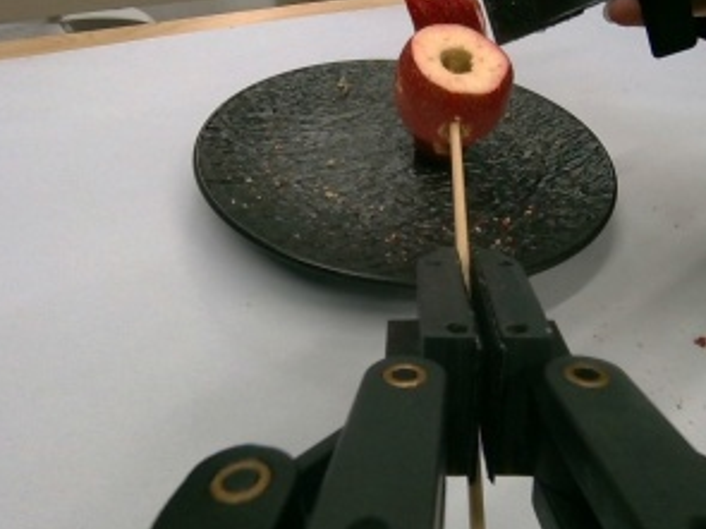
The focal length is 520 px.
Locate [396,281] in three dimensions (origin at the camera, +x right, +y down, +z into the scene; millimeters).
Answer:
(16, 6, 191)

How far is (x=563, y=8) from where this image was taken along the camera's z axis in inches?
5.34

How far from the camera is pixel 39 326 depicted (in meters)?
0.206

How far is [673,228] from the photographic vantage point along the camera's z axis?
0.826 ft

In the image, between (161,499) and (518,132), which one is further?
(518,132)

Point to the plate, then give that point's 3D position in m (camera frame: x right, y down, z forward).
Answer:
(312, 180), at (-0.019, -0.041, 0.258)

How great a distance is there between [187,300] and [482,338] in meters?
0.156

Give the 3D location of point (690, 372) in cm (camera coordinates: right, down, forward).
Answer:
(13.0, 4.2, 18.7)

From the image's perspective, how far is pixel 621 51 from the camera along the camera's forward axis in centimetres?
43.1

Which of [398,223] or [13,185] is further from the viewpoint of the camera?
[13,185]

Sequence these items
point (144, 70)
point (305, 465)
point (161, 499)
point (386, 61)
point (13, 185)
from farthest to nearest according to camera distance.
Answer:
point (144, 70), point (386, 61), point (13, 185), point (161, 499), point (305, 465)

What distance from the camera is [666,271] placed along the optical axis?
22.8 cm

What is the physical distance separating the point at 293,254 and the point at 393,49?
11.12 inches

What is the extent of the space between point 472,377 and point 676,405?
143 mm

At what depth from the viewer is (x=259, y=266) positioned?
0.229 meters

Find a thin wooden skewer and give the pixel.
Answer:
(458, 202)

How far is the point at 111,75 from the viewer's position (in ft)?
1.196

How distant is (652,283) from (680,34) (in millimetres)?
107

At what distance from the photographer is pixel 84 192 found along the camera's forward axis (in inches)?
10.52
